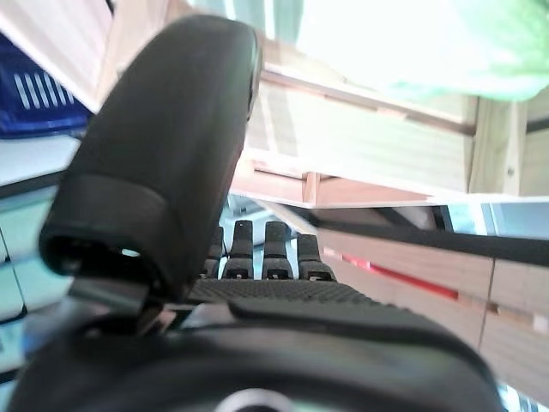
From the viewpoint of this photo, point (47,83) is 51.8 cm away.
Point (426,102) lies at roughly 26.2 cm from the camera.
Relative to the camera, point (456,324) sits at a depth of 30.7 cm.
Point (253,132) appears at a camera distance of 23.8 cm.
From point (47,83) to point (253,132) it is 52.7 cm.
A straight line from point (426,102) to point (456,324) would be 25.9 cm long.
